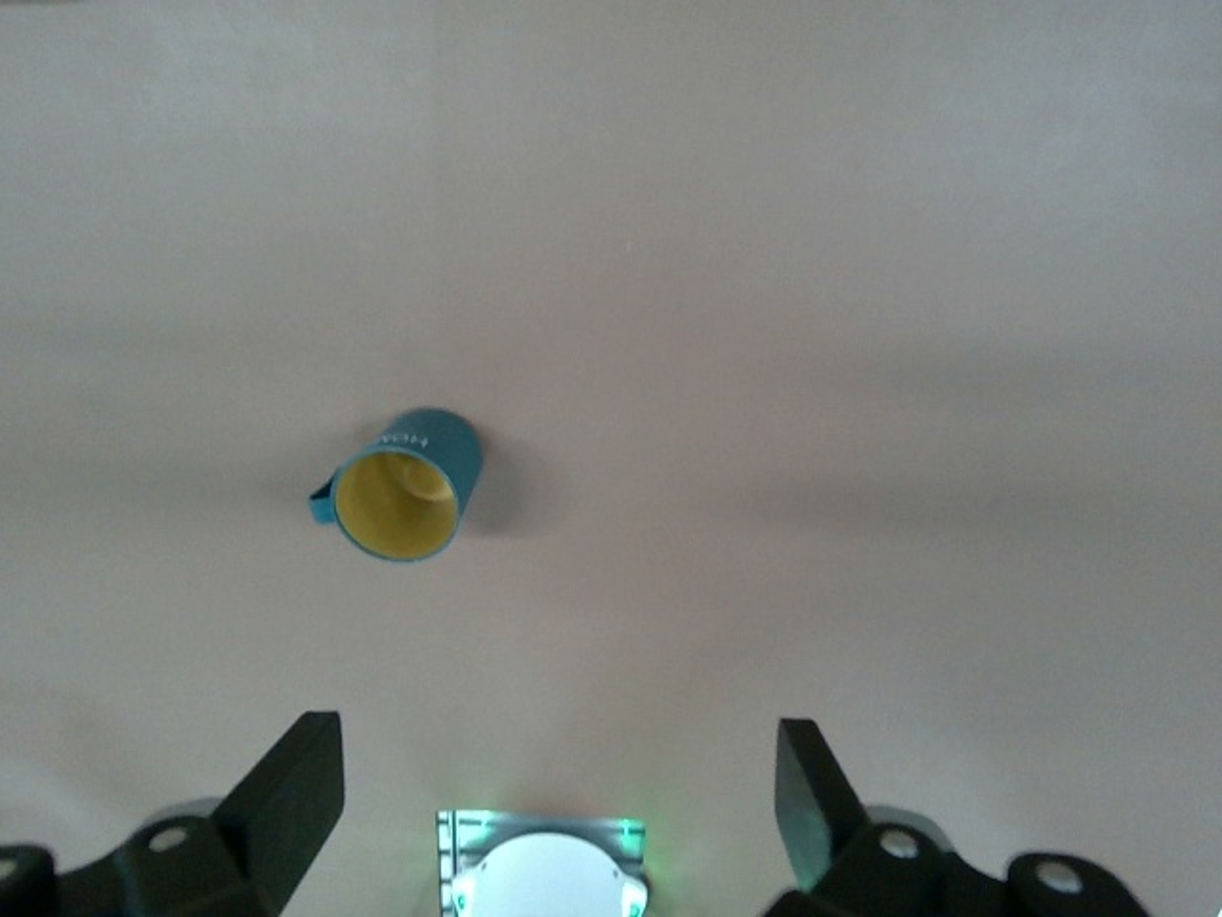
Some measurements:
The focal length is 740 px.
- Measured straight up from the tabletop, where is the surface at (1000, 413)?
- 0.0 inches
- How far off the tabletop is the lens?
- 20.6 inches
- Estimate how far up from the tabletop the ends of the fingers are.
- 15.4 inches
